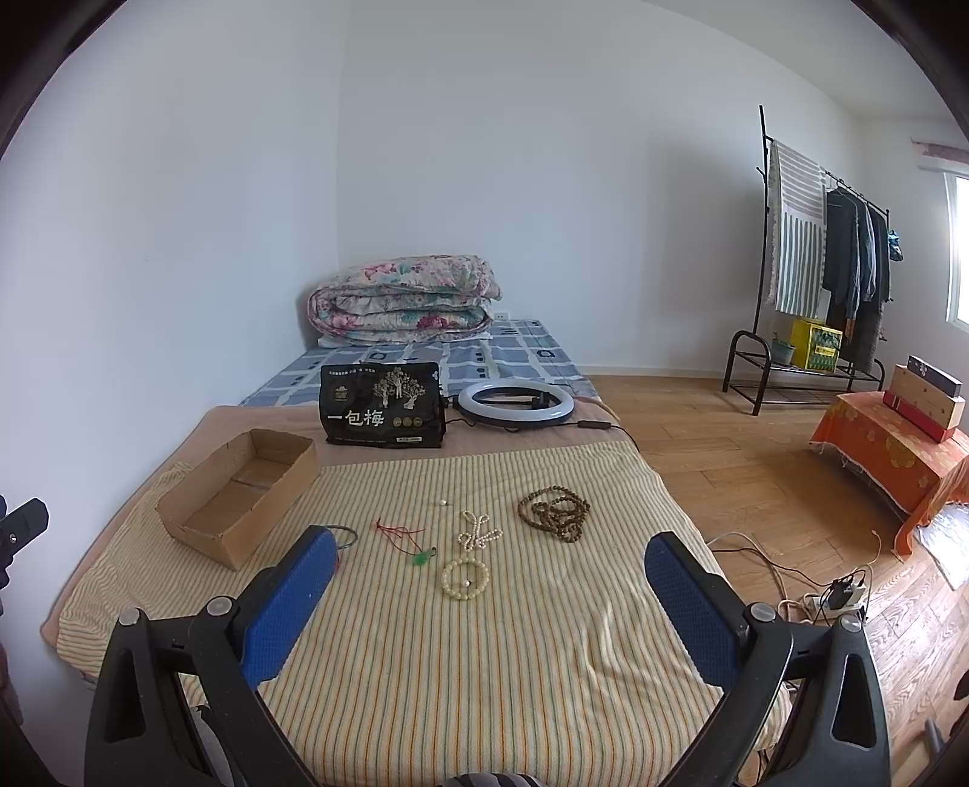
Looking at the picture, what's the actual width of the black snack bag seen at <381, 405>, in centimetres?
Approximately 15.3 cm

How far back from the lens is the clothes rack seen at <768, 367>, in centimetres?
Approximately 144.1 cm

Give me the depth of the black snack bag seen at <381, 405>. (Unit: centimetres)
Approximately 66.5 cm

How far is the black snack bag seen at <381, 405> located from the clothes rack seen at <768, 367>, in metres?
Approximately 1.775 m

